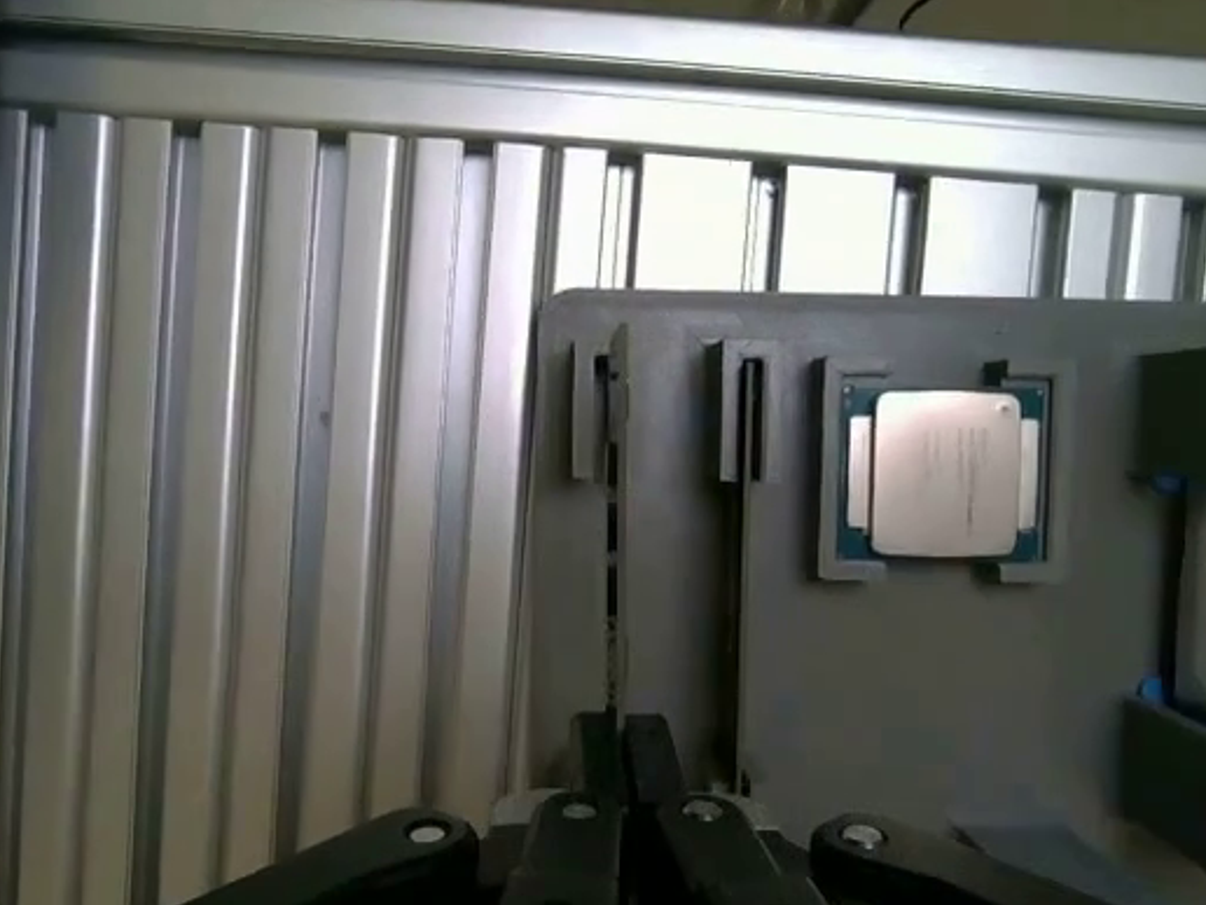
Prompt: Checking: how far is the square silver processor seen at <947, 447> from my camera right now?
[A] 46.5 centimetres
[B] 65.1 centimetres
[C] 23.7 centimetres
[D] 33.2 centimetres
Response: [C] 23.7 centimetres

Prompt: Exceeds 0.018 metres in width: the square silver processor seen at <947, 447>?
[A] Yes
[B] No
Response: [A] Yes

